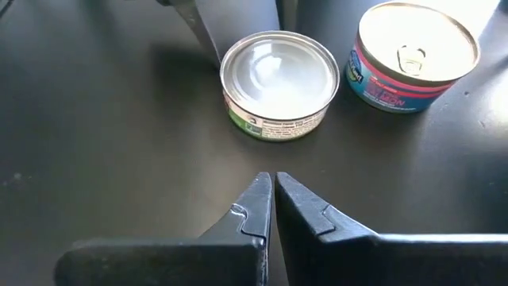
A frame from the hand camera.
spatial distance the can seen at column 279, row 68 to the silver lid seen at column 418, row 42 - 10.6 cm
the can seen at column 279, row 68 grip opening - 8.3 cm
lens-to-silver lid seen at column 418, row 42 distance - 19.0 cm
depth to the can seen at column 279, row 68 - 18.9 cm
